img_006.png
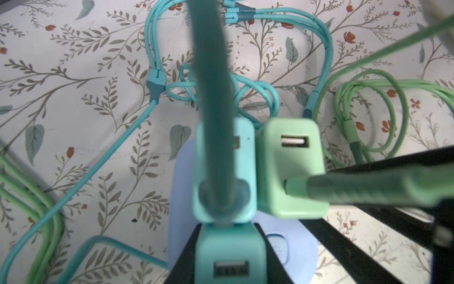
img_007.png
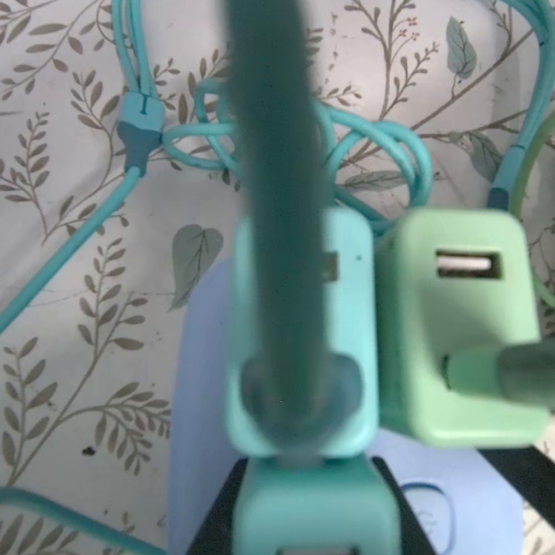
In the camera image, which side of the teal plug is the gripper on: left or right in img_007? right
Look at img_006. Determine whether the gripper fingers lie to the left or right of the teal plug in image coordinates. right
